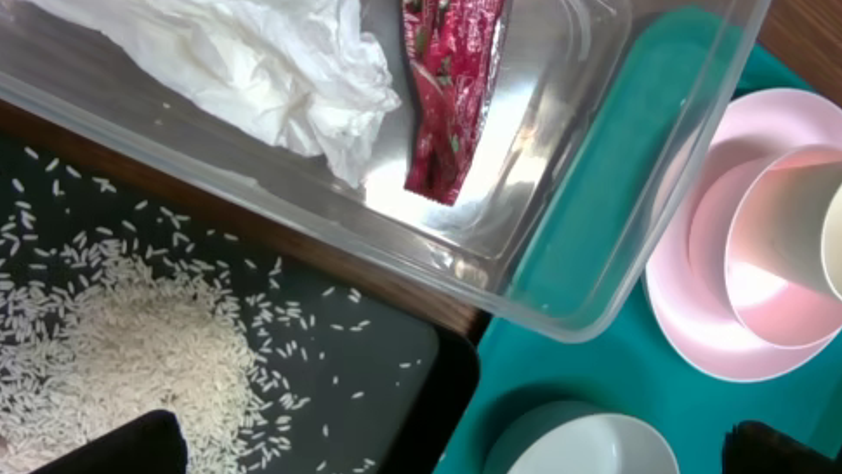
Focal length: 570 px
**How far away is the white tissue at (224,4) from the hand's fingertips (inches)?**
About 8.4 inches straight-line.

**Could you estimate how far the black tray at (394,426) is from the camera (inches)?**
It's 12.7 inches away.

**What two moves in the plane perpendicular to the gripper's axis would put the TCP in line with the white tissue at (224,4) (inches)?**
It's 3.8 inches left and 2.3 inches up.

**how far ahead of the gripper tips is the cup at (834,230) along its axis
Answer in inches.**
7.7 inches along the approach axis.

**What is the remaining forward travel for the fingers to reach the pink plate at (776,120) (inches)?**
10.9 inches forward.

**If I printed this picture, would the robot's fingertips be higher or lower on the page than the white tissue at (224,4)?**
In the picture, the robot's fingertips appear lower than the white tissue at (224,4).

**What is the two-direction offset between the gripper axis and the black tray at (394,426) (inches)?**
It's 1.4 inches left and 6.5 inches down in the gripper's frame.

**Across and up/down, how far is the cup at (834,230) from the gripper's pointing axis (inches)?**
The alignment correction needed for the cup at (834,230) in the gripper's frame is 7.7 inches right and 2.0 inches down.

